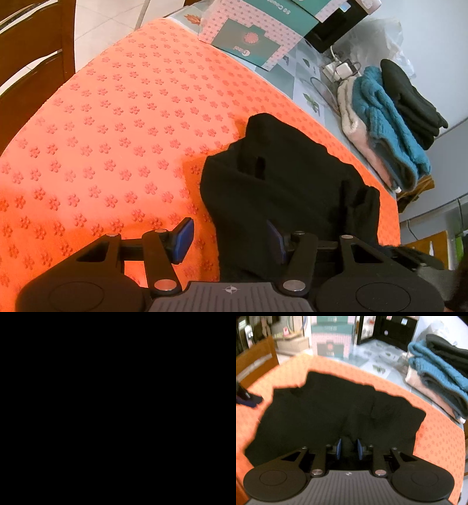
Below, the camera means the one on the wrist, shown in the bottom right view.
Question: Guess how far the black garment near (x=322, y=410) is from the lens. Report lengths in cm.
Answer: 18.3 centimetres.

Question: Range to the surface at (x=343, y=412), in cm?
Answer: 18.1 centimetres.

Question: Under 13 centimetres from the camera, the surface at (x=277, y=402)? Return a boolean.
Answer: False

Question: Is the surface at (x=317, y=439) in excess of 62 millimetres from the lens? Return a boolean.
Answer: True

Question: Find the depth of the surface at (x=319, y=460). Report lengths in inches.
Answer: 2.7 inches.

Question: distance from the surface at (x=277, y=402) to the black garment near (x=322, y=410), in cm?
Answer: 12.4 centimetres.

